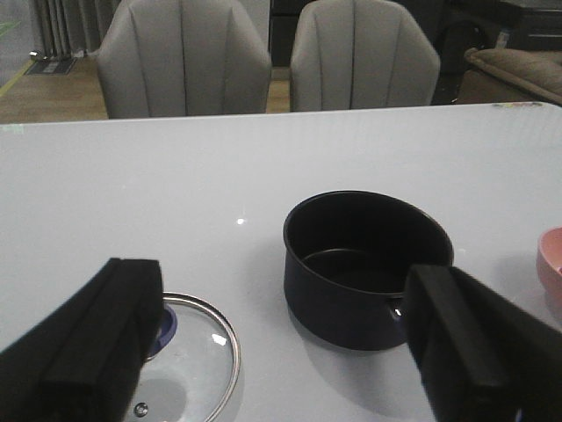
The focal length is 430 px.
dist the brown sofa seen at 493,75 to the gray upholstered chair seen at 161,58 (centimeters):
128.1
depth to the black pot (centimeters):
52.9
